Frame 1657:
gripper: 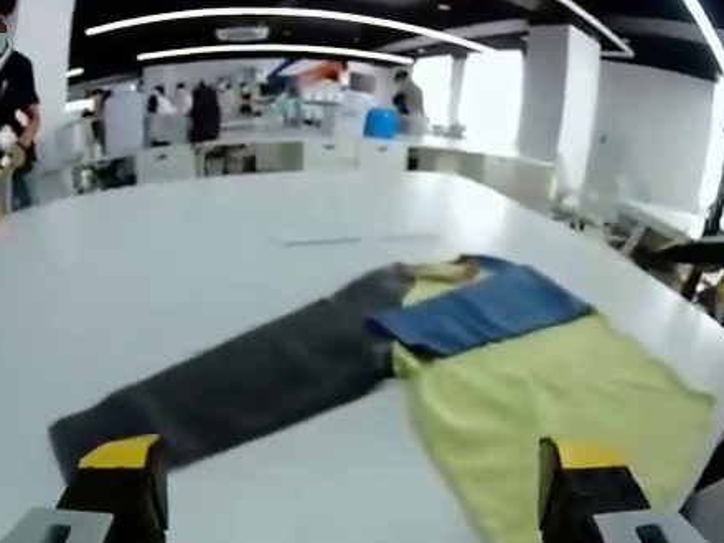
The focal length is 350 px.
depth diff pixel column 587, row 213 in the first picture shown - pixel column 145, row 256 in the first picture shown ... 2.52 m.
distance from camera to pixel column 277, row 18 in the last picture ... 4.51 m.
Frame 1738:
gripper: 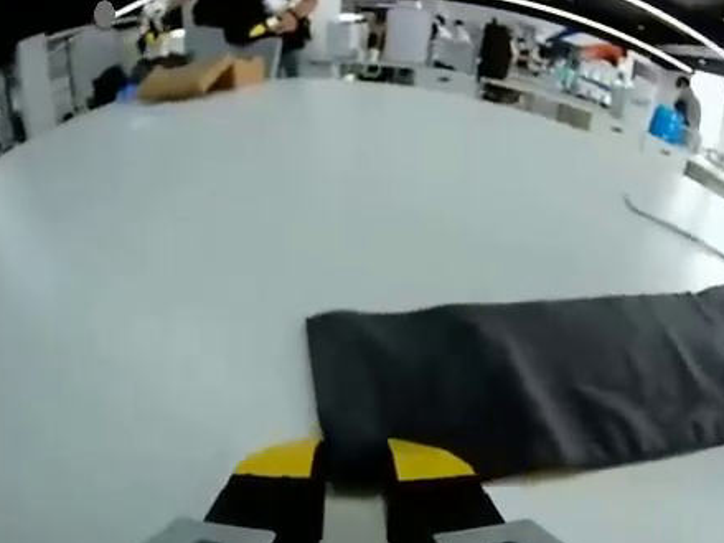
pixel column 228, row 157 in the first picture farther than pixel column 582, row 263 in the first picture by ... 3.89 m.
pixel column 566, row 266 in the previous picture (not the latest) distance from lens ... 0.58 m.
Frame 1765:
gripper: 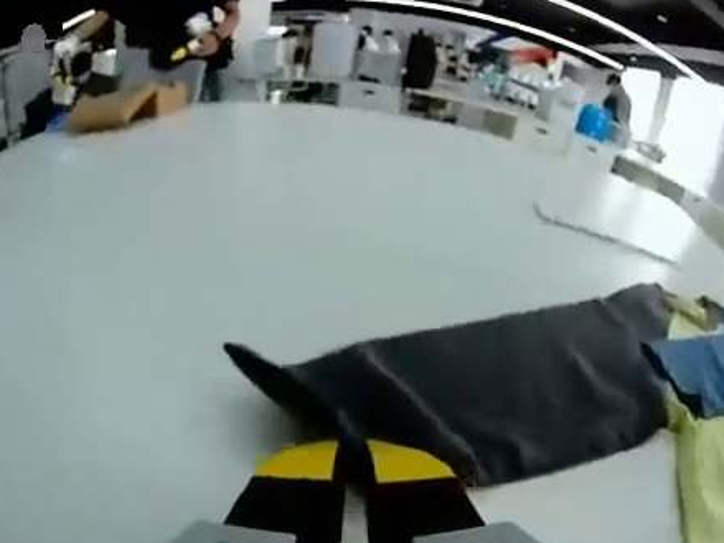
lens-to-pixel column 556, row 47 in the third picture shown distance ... 4.56 m.
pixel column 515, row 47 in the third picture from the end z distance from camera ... 4.40 m.
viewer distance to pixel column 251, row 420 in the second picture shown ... 0.13 m.
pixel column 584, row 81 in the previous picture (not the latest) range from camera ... 3.90 m.
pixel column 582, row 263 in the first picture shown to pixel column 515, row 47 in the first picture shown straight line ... 5.62 m.
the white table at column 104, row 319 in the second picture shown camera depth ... 0.17 m.
